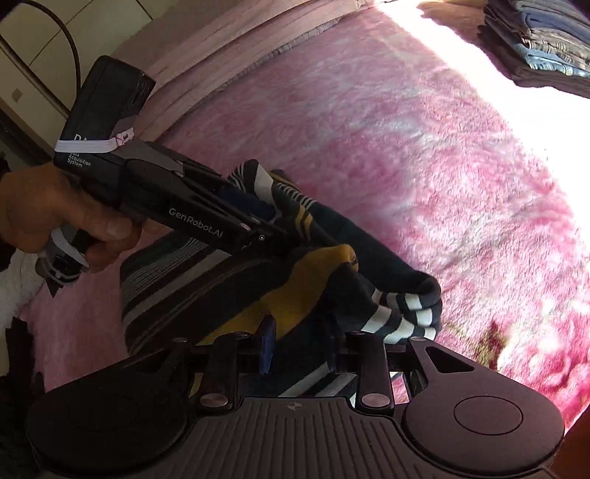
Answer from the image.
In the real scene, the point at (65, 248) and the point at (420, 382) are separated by 0.219 meters, point to point.
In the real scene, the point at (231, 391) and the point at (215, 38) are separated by 0.640 meters, point to point.
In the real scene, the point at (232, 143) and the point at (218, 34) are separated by 0.297 meters, point to point.
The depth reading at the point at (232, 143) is 0.412 meters.
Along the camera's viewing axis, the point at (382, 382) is 0.065 meters out.
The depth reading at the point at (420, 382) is 0.068 meters.
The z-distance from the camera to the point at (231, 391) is 0.062 meters.
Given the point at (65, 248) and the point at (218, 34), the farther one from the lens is the point at (218, 34).
